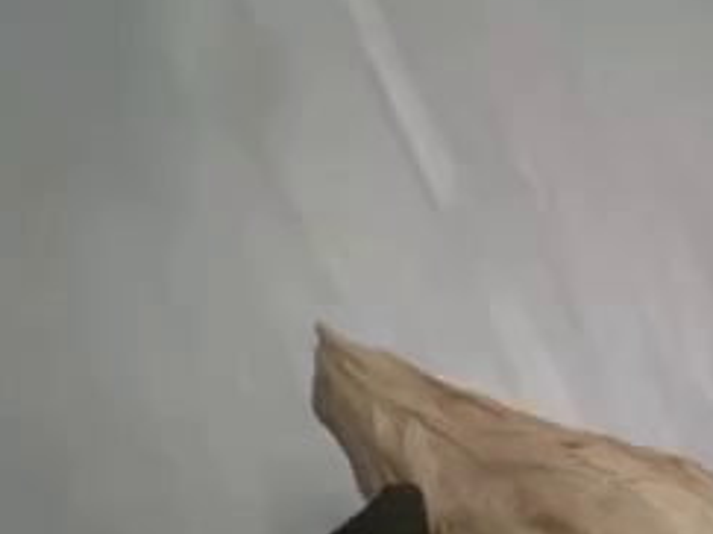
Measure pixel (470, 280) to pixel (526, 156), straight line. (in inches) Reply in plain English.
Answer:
1.3 in
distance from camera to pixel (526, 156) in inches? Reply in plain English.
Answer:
That's 8.1 in.
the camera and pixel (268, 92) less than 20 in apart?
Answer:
yes
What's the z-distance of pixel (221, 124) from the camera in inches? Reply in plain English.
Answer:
The camera is 8.2 in from pixel (221, 124).
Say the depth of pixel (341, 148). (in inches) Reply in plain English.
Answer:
About 8.1 in from the camera.
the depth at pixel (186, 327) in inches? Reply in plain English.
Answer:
About 7.4 in.
